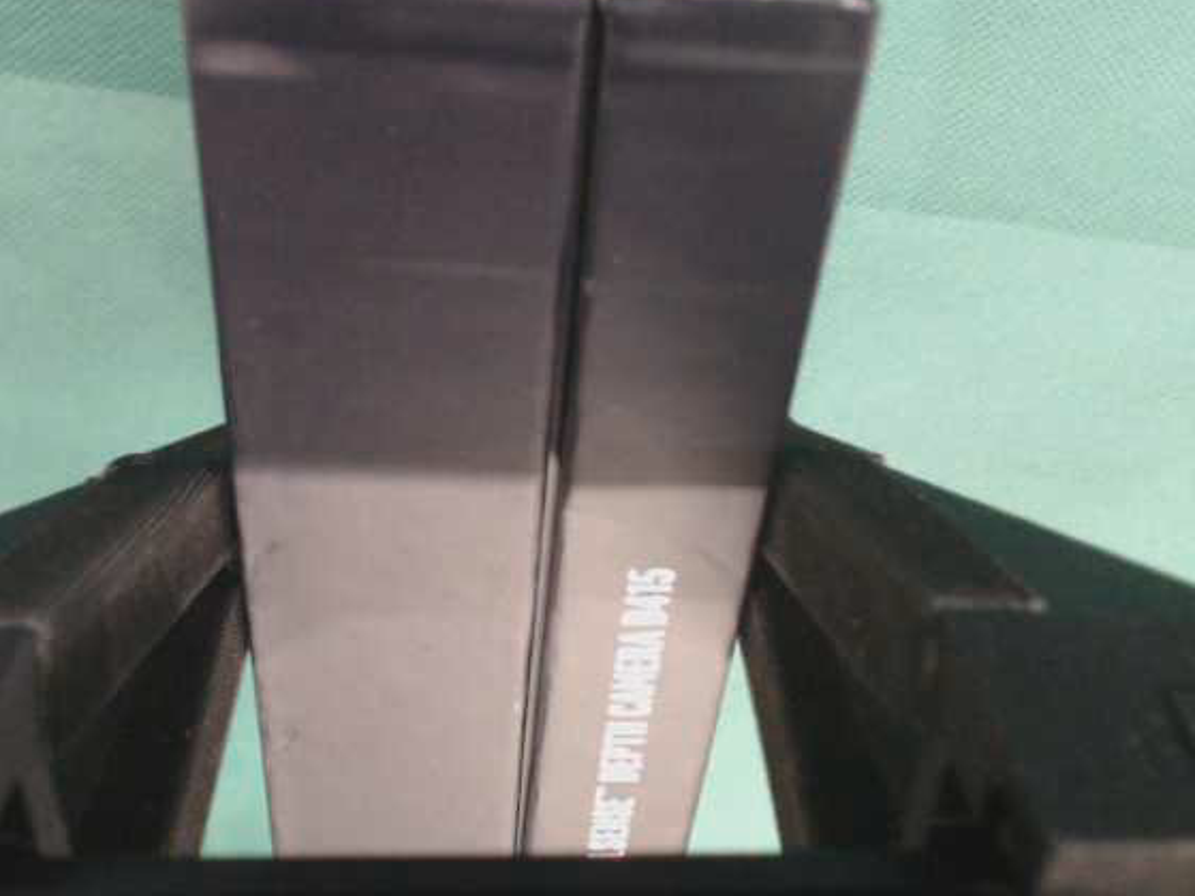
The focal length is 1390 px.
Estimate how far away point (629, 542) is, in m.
0.134
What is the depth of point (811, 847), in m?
0.124
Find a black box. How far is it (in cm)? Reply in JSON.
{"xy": [390, 20], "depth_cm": 9.8}
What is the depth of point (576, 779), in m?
0.156
